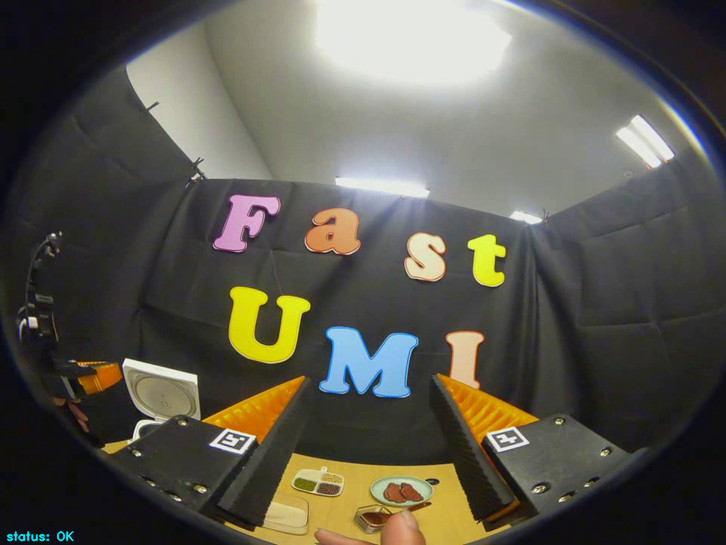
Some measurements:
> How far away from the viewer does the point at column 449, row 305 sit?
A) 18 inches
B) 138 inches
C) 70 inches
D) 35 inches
D
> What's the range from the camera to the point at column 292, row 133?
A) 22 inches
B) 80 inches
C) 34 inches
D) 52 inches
B
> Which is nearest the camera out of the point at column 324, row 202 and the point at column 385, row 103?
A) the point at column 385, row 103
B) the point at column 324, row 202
B
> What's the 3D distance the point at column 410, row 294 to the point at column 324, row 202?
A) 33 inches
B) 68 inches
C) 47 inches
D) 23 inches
D
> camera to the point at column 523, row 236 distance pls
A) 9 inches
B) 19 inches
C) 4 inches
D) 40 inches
D
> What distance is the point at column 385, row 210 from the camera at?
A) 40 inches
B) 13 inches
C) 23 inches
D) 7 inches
A
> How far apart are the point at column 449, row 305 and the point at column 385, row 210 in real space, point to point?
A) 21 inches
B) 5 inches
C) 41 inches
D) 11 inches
A
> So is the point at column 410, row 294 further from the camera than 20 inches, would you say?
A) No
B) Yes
B
